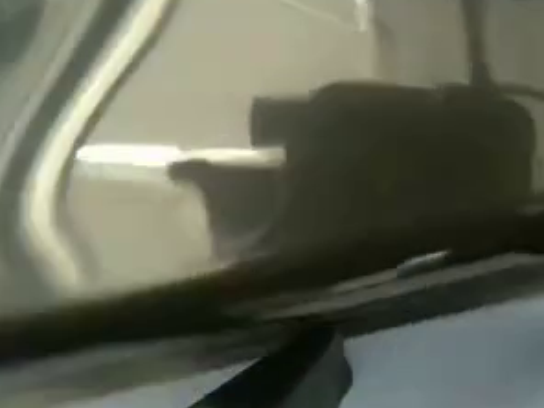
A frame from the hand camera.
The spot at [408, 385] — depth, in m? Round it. I'd estimate 0.10m.
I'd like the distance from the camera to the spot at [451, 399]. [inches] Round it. Around 4in.
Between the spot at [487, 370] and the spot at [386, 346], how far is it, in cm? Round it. ~2cm
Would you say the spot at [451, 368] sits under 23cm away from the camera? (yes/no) yes
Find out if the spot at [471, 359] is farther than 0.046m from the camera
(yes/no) yes
